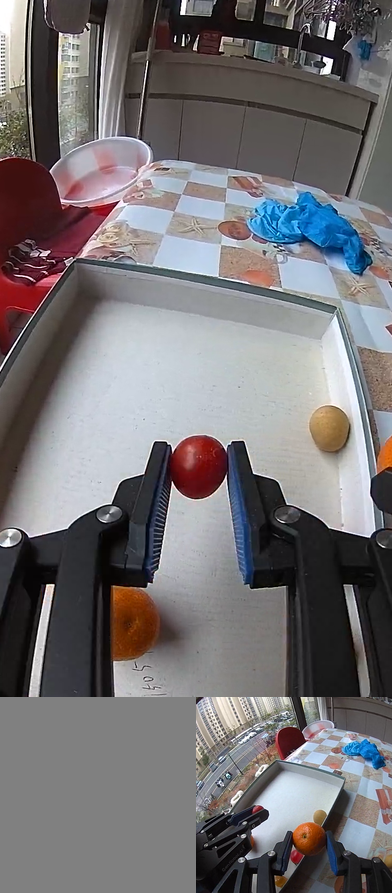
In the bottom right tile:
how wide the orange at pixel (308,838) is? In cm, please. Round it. approximately 4cm
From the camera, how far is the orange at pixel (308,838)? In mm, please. approximately 99mm
